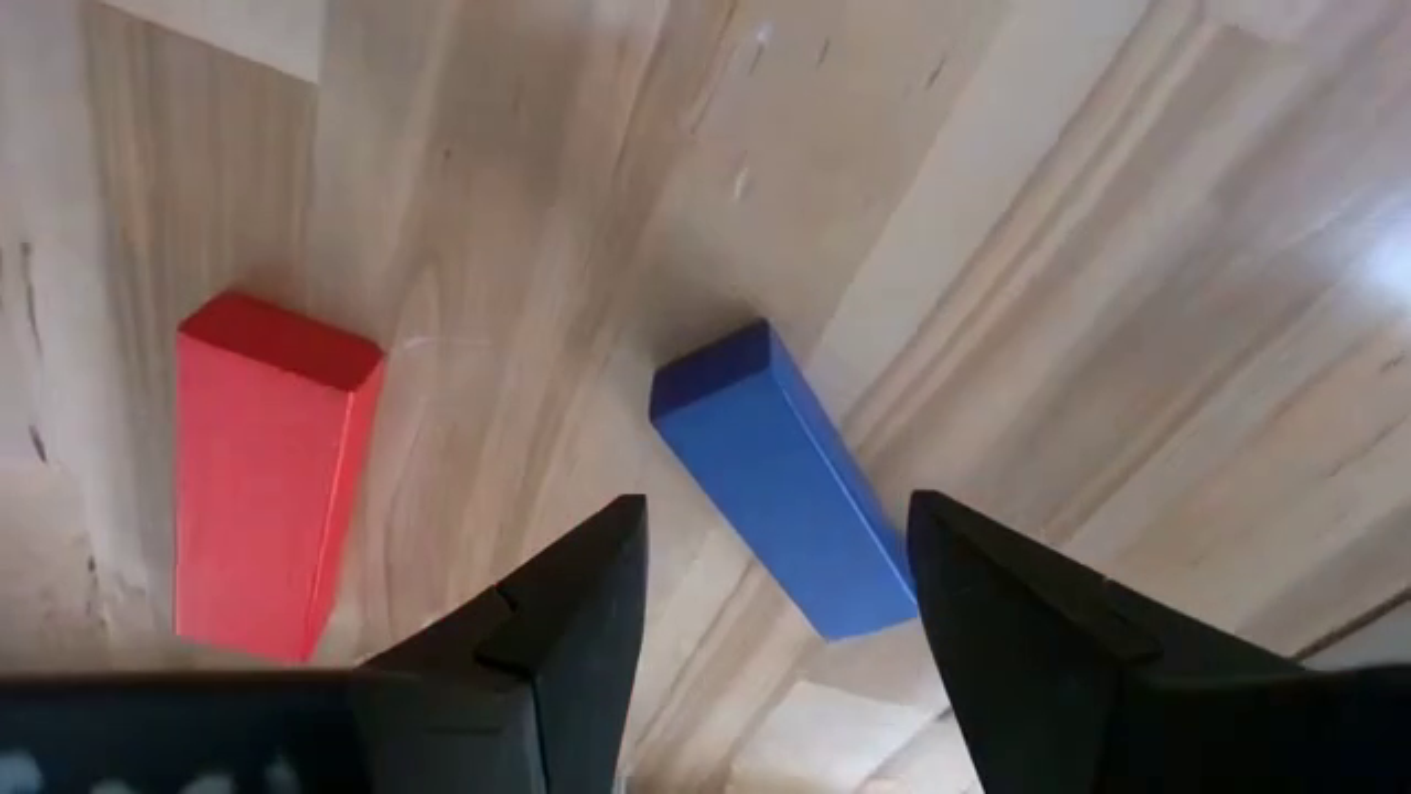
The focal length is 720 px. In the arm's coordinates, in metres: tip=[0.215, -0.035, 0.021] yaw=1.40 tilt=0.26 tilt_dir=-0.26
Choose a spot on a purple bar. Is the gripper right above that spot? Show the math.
Purple bar: at (785, 508)
Going straight down, the gripper lands at: (782, 442)
Offset right in the image ~ 0.002 m
Offset up in the image ~ -0.016 m
Image right, in the arm's axes = (cos(yaw), sin(yaw)) = (cos(1.40), sin(1.40)) = (0.170, 0.985)
Image up, in the arm's axes = (-sin(yaw), cos(yaw)) = (-0.985, 0.170)
Move = offset right * image right + offset up * image up = 0.002 * (0.170, 0.985) + (-0.016) * (-0.985, 0.170) = (0.016, -0.001) m
Goal = tip + move = (0.215, -0.035) + (0.016, -0.001) = (0.231, -0.036) m
Length of the move = sqrt(0.016**2 + (-0.001)**2) = 0.016 m
Lined up (within 0.02 m)? 0.016 < 0.02, so yes
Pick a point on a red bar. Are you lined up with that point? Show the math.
Red bar: at (263, 477)
Going straight down, the gripper lands at: (782, 442)
Offset right in the image ~ -0.097 m
Offset up in the image ~ -0.011 m
Image right, in the arm's axes = (cos(yaw), sin(yaw)) = (cos(1.40), sin(1.40)) = (0.170, 0.985)
Image up, in the arm's axes = (-sin(yaw), cos(yaw)) = (-0.985, 0.170)
Move = offset right * image right + offset up * image up = -0.097 * (0.170, 0.985) + (-0.011) * (-0.985, 0.170) = (-0.006, -0.097) m
Goal = tip + move = (0.215, -0.035) + (-0.006, -0.097) = (0.209, -0.132) m
Length of the move = sqrt((-0.006)**2 + (-0.097)**2) = 0.097 m
Lined up (within 0.02 m)? 0.097 >= 0.02, so no
